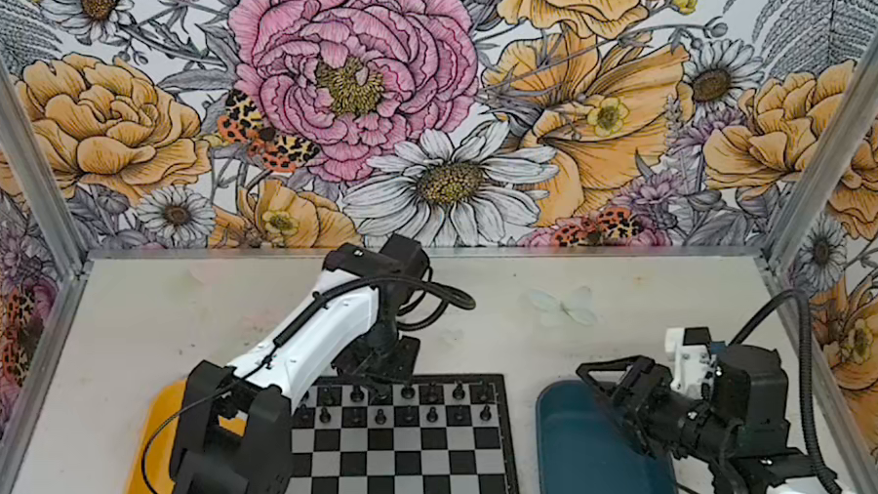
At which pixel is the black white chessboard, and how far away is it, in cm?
(392, 486), 94.7 cm
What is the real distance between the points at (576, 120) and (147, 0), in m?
0.606
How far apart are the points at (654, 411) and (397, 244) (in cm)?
34.0
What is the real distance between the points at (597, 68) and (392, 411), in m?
0.550
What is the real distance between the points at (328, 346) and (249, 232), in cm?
60.9
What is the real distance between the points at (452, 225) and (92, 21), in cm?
60.6
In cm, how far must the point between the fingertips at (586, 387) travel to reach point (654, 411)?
10.5
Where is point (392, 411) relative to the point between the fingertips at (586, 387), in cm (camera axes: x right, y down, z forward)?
-22.9, 4.6, 14.6
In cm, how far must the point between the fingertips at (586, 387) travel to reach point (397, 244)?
27.9
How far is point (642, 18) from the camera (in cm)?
97.1
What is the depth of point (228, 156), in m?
1.133
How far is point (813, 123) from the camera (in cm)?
109.2
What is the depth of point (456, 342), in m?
1.123
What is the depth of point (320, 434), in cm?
99.9
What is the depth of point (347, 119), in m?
1.077
